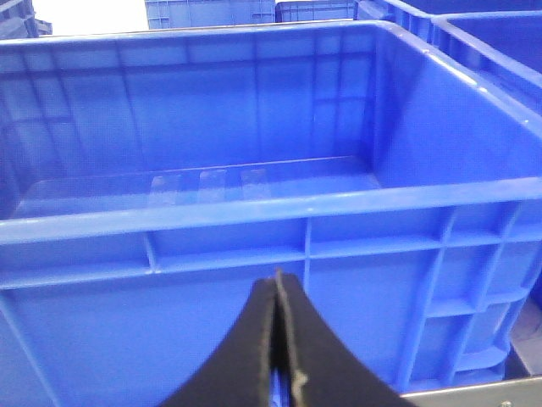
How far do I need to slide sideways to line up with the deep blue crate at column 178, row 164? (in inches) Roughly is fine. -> 5 in left
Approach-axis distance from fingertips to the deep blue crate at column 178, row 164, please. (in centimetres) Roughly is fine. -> approx. 39 cm
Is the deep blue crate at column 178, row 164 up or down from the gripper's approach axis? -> down
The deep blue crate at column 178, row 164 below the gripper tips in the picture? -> no
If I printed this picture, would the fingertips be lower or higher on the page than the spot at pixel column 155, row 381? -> higher
